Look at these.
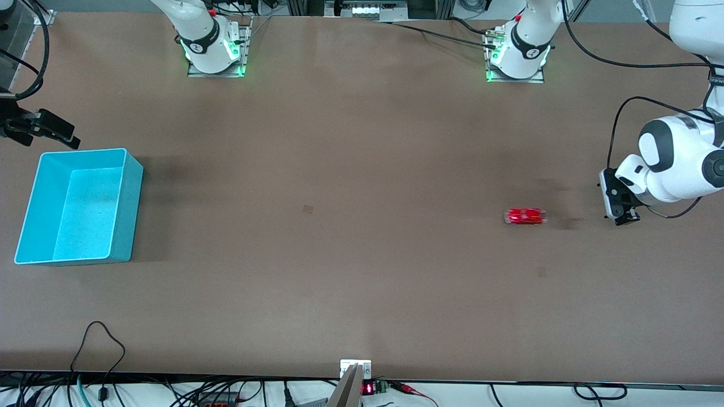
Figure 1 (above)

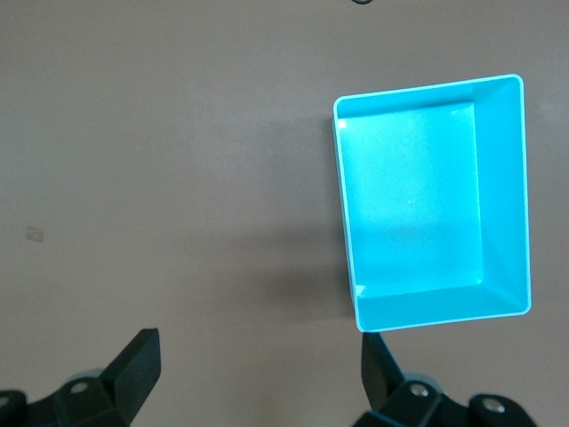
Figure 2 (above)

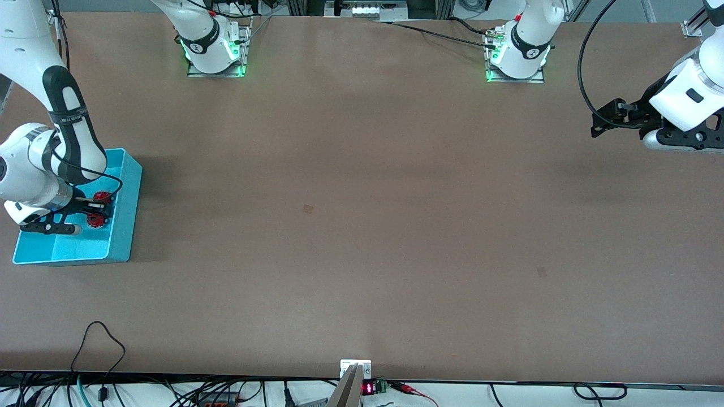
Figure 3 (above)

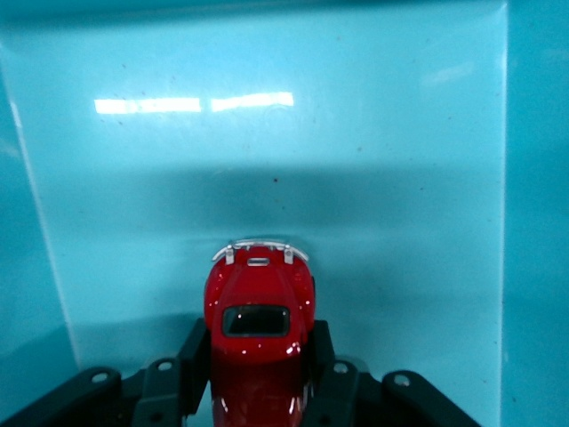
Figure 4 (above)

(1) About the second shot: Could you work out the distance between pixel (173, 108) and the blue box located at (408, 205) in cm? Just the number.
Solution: 40.0
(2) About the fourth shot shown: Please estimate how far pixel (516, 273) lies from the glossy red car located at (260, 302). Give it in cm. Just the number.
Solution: 12.9
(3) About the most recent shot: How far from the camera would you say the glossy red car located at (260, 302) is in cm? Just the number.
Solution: 12.3
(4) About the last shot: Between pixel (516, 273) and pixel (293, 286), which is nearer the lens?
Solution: pixel (293, 286)
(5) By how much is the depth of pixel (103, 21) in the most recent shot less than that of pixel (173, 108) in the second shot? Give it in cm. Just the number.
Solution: 40.3
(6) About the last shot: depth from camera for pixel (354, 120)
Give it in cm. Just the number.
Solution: 15.3
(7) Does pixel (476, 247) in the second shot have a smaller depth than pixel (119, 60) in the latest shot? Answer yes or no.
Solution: No
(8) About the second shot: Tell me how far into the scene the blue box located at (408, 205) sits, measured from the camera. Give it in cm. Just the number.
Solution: 54.9
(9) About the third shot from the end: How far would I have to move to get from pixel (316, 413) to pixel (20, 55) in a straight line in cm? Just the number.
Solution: 75.7
